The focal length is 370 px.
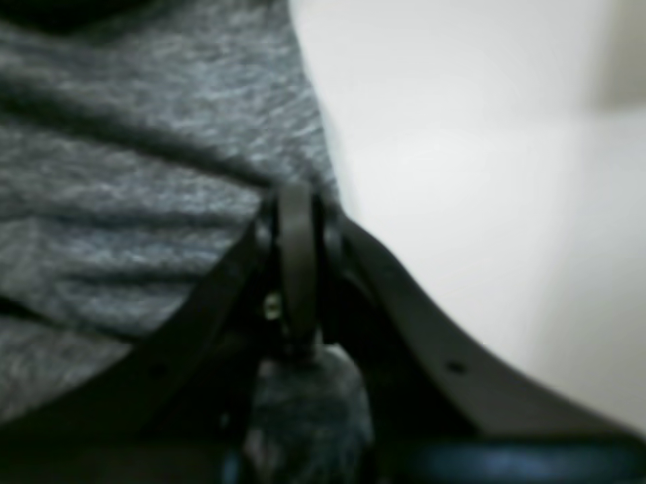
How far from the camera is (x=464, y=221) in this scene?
0.405 ft

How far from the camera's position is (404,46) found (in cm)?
12.1

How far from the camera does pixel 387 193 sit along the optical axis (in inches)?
4.70

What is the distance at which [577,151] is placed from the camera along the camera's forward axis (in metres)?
0.130

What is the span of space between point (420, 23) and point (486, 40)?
23 millimetres

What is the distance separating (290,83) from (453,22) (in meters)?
0.063

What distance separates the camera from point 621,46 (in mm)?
132

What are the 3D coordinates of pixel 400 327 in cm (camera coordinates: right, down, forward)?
(1.4, 1.5, 6.7)

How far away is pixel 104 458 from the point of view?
3.8 centimetres

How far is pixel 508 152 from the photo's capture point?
126 millimetres

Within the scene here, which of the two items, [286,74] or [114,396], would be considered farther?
[286,74]

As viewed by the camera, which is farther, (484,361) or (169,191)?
(169,191)

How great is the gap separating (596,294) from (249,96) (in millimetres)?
133

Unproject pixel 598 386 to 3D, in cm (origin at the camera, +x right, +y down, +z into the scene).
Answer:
(9.6, 5.0, 13.1)

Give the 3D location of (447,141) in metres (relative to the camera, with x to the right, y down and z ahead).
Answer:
(0.041, -0.033, 0.123)

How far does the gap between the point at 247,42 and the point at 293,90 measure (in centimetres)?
1.8

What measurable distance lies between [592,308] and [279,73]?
130mm

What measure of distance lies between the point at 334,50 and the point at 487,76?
0.052 meters

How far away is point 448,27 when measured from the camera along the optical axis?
0.403 feet

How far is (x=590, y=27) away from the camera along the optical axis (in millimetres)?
130

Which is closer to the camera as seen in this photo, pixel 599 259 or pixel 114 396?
pixel 114 396
